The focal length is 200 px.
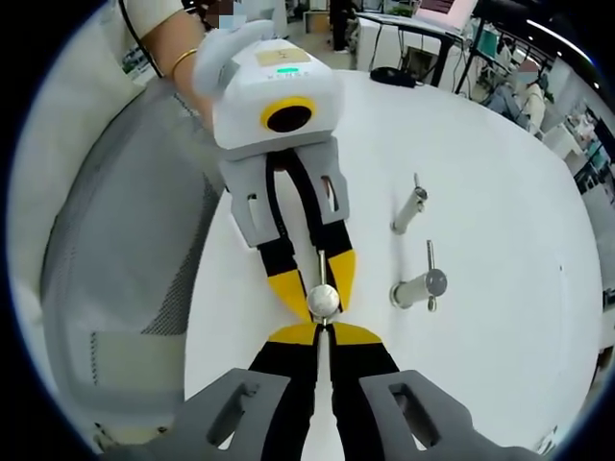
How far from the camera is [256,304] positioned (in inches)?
6.88

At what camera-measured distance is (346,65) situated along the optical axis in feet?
6.334

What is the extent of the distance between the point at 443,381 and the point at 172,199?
0.373 m

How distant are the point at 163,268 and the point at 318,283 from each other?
0.201m

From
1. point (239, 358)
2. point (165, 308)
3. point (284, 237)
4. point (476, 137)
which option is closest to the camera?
point (284, 237)

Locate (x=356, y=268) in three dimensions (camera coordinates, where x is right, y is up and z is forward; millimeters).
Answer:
(36, -32, 188)

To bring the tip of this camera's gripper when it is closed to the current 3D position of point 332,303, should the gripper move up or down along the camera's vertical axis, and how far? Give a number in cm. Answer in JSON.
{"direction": "up", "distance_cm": 2.1}

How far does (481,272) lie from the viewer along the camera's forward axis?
178 millimetres

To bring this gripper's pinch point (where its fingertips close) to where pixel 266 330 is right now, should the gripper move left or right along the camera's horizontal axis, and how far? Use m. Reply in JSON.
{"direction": "left", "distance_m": 0.051}

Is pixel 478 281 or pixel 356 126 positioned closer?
pixel 478 281

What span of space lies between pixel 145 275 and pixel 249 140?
218 mm

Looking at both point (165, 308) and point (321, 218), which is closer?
point (321, 218)

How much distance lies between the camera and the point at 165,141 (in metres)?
0.183

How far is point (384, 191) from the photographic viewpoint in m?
0.223

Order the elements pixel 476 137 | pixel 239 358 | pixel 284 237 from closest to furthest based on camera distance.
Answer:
1. pixel 284 237
2. pixel 239 358
3. pixel 476 137

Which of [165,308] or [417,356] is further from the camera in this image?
[165,308]

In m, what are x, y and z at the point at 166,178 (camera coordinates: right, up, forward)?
(-0.190, 0.070, 0.196)

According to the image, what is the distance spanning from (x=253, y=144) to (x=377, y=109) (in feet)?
0.961

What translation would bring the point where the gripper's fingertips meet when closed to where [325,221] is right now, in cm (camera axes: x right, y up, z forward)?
(0.1, 7.0, 1.2)

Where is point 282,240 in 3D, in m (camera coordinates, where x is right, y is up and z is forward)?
(-0.023, -0.004, 0.129)

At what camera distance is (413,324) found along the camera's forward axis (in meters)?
0.162

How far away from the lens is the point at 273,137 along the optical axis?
10.4 cm

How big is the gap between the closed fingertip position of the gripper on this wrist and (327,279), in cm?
3.4

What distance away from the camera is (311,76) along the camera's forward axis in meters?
0.068

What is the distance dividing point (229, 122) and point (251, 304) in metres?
0.154

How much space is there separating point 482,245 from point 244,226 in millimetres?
259

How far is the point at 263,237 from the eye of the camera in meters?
0.126
